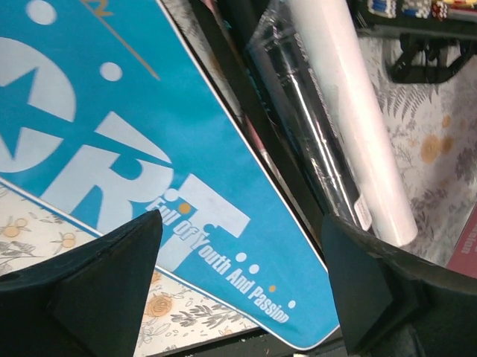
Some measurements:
Q1. In a left-to-right mirrored copy of this picture, which half holds the white tube: left or right?
A1. Left.

Q2. Would the white tube have to move rightward in the picture to reach its centre?
A2. No.

